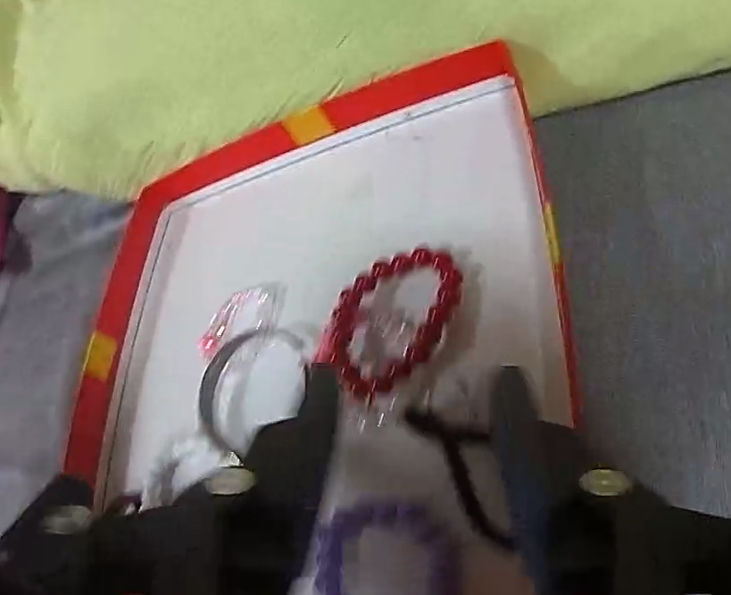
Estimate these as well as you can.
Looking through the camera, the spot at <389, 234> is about 26 centimeters away.
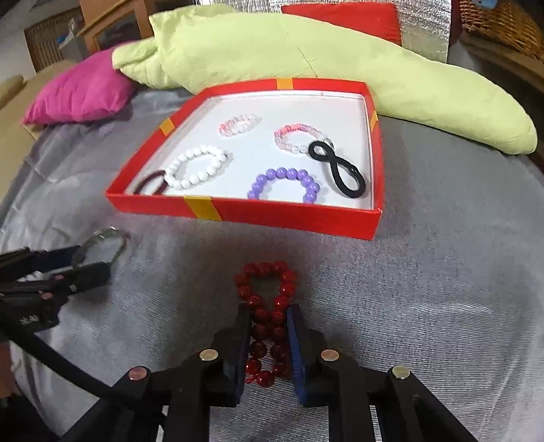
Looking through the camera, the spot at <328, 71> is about 29 centimeters away.
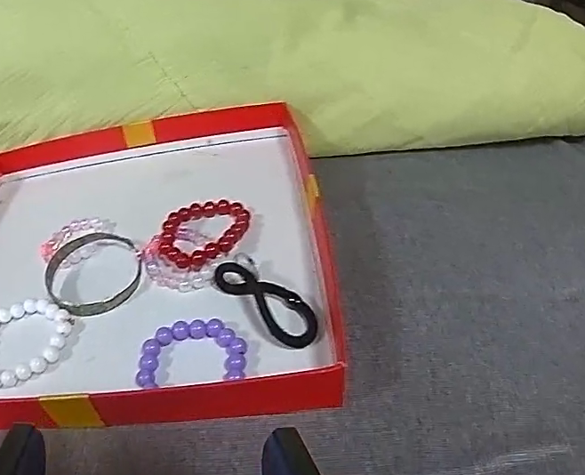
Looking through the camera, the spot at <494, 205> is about 39 centimeters away.
